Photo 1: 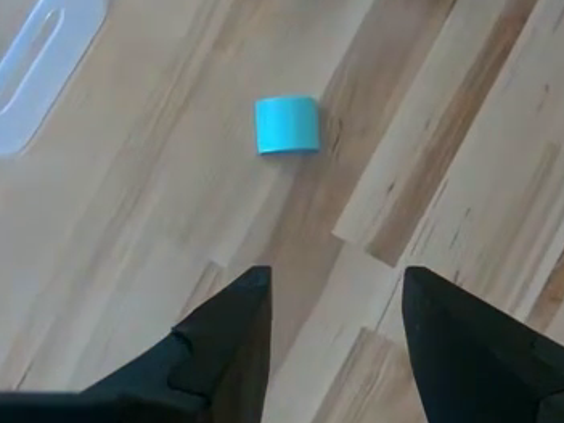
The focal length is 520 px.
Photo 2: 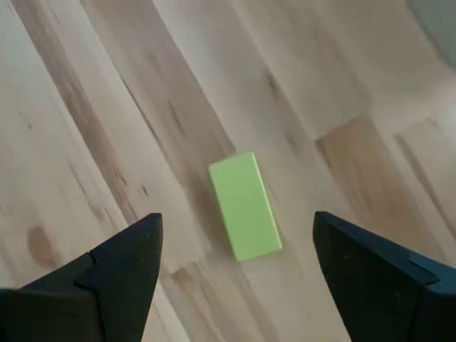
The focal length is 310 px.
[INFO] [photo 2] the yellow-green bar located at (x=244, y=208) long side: 6.2 cm.
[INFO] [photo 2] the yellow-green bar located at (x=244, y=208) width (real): 2.9 cm.
